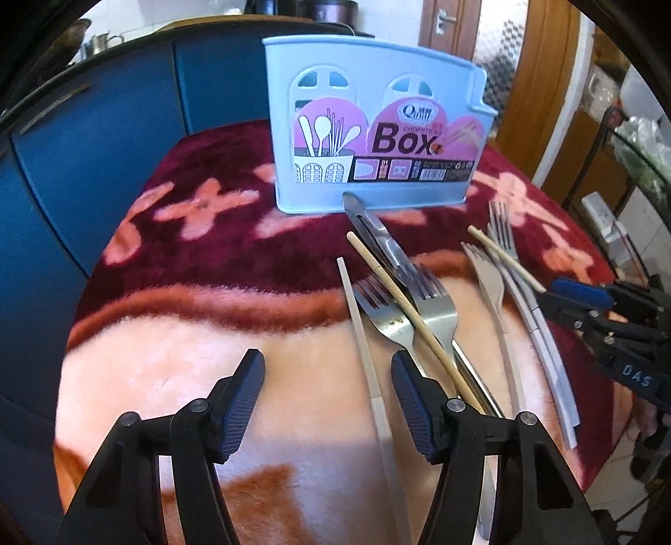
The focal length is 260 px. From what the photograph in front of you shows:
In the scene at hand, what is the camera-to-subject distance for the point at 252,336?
128 mm

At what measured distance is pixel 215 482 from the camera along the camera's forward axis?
48mm

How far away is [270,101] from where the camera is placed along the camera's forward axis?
5.38 inches

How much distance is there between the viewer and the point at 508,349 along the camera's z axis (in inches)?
4.82

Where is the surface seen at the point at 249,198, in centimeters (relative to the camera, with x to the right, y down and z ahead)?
(-7.3, -7.9, 21.6)

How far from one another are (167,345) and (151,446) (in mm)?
72

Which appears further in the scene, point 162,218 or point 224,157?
point 224,157

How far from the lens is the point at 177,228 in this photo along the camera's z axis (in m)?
0.19

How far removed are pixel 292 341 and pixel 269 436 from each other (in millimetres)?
49

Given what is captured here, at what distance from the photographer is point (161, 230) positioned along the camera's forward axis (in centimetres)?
18.8

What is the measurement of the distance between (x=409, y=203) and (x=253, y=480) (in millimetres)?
226

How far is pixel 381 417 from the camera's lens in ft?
0.34

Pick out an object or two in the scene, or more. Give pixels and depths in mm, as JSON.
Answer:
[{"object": "pale chopstick", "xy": [361, 336], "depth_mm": 130}]

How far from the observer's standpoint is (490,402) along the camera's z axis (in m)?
0.10

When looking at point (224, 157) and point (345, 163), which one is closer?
point (345, 163)

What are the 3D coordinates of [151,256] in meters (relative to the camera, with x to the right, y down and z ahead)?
(-0.137, -0.023, 0.164)

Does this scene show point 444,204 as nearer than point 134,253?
No

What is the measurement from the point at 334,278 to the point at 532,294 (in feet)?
0.46
